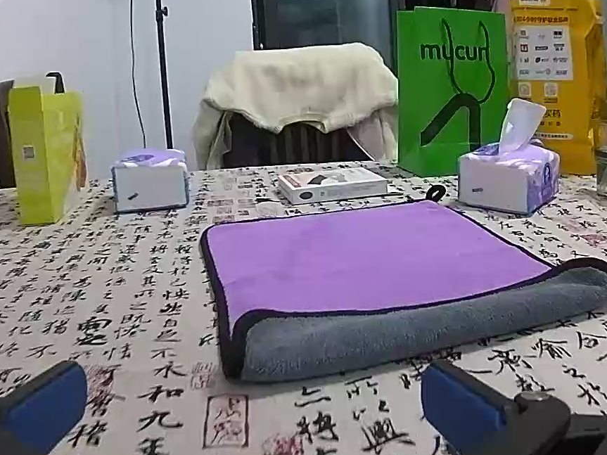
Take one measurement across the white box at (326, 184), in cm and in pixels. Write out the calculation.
Physical size ≈ 14.6 cm
Edges: (278, 188), (387, 180)
Apparent size = √((387 − 278)² + (188 − 180)²) = 109 px
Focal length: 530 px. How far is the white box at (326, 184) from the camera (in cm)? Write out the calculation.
Distance = focal length × physical size ÷ apparent size = 530 × 14.6 ÷ 109 = 71.0 cm
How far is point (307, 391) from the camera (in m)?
0.28
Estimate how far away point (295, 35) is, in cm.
222.5
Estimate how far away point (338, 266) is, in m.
0.44
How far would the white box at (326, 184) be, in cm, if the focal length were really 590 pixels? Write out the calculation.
Distance = focal length × physical size ÷ apparent size = 590 × 14.6 ÷ 109 = 79.0 cm
